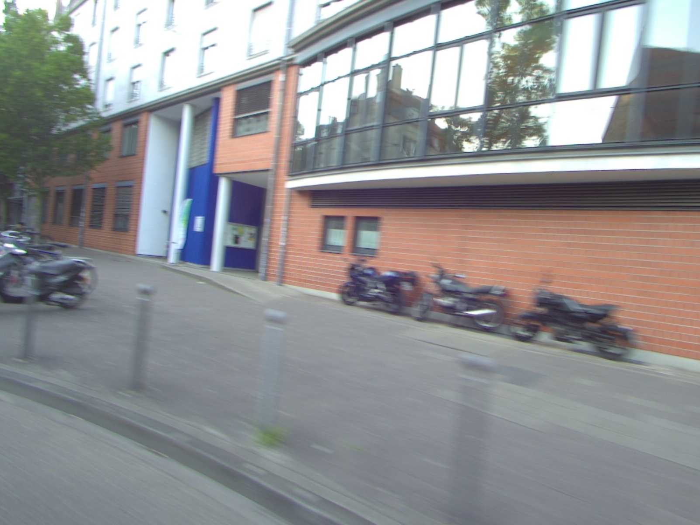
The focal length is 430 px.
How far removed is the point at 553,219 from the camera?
8.37 metres

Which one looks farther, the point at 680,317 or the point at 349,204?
the point at 349,204

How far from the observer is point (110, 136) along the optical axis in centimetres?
2185

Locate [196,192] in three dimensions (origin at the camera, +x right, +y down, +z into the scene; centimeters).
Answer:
(-667, -291, 1941)

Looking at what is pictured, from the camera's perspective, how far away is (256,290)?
1233cm

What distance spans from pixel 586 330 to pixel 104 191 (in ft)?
93.0

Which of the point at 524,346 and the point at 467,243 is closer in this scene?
the point at 524,346

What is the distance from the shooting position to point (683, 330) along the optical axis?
680cm

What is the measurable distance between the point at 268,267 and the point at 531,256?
8.69m

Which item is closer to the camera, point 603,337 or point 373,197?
point 603,337

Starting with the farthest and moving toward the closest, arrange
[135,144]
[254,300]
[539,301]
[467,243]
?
[135,144] > [254,300] > [467,243] > [539,301]

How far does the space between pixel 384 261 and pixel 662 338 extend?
623cm

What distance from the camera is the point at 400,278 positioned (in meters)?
9.70

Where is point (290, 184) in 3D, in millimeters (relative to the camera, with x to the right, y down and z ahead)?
(-1817, -2291, 13467)

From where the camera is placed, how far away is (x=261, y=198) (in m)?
19.7

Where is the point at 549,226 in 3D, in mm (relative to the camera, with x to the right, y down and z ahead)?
(3999, -693, 8404)

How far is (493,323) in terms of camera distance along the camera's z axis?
901 centimetres

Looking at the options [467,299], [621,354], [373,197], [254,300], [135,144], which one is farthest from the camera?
[135,144]

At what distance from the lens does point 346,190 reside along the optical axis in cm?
1246

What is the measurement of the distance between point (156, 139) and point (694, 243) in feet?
73.7

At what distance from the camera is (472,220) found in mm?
9574

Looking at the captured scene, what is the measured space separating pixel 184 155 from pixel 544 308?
17146 mm

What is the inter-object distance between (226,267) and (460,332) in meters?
13.1
